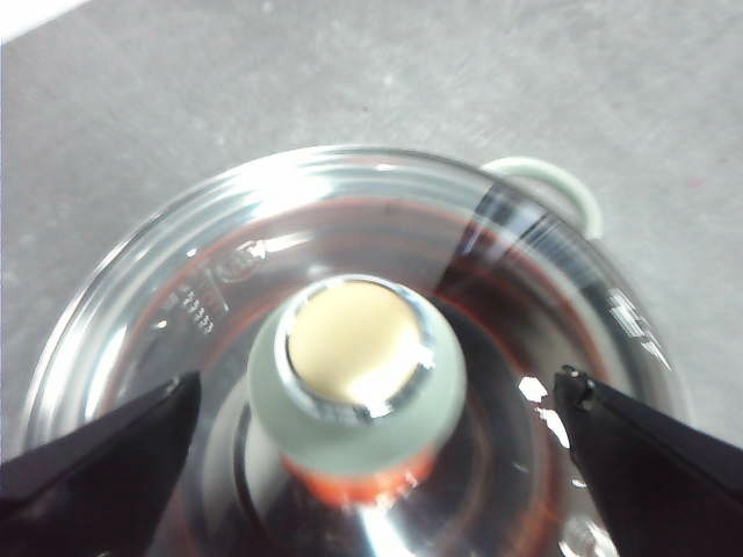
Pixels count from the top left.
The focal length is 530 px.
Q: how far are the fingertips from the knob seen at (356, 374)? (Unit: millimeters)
17 mm.

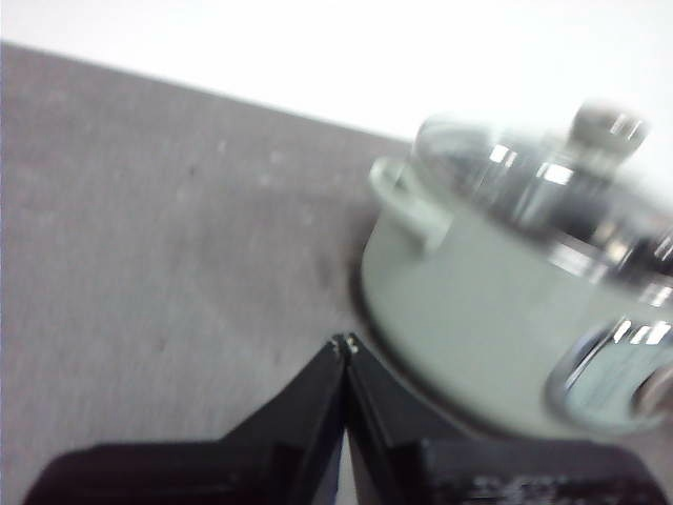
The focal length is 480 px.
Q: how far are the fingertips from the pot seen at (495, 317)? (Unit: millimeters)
171 mm.

